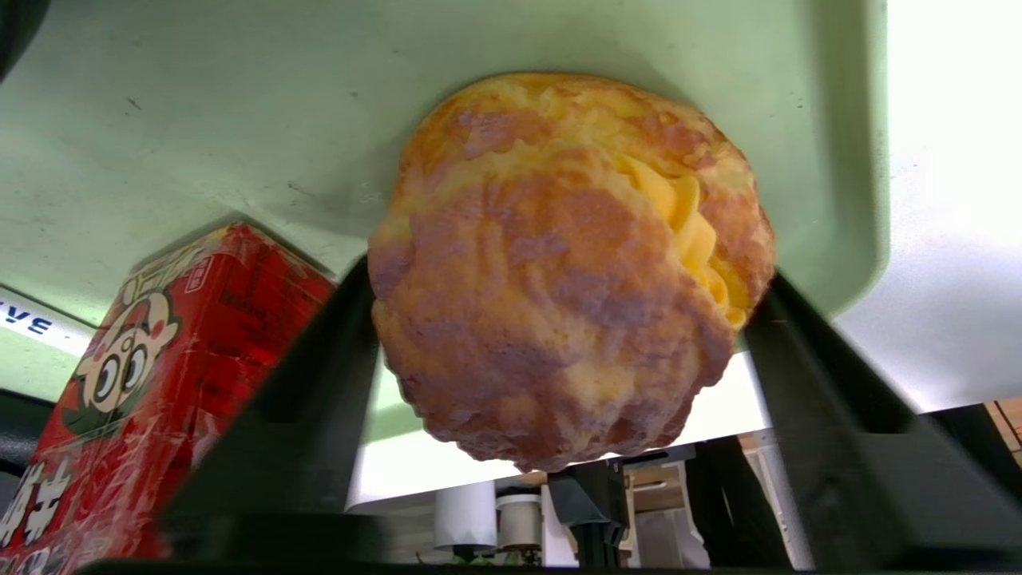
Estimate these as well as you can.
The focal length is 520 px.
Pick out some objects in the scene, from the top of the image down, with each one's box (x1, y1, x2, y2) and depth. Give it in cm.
light green tray: [350, 0, 888, 441], 9.6 cm
red snack box: [0, 224, 333, 575], 10.1 cm

